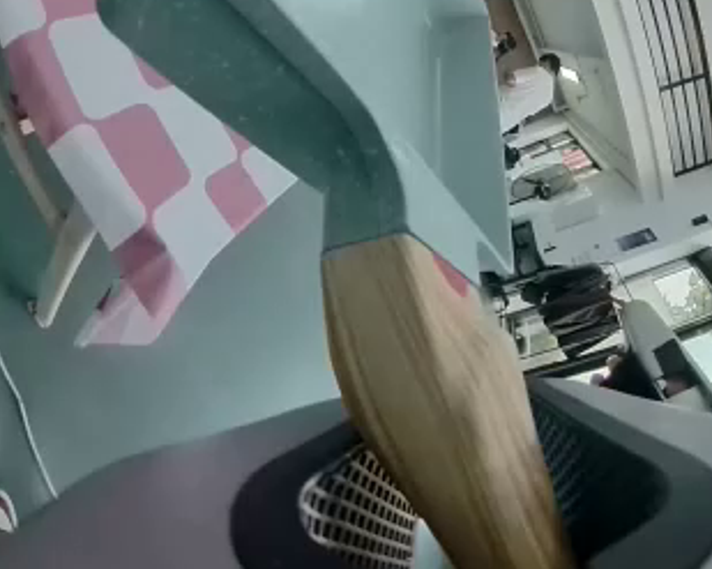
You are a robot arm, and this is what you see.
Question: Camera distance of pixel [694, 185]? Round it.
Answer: 115 inches

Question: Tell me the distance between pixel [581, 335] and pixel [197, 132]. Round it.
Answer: 133 inches

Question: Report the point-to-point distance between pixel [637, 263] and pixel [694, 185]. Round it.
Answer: 62 inches

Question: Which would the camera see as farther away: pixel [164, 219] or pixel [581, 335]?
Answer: Pixel [581, 335]

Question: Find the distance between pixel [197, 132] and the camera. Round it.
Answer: 13 inches

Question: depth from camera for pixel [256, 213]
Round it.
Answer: 16 inches

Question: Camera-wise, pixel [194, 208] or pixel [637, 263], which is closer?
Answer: Pixel [194, 208]

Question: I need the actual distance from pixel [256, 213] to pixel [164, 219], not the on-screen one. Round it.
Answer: 5 inches

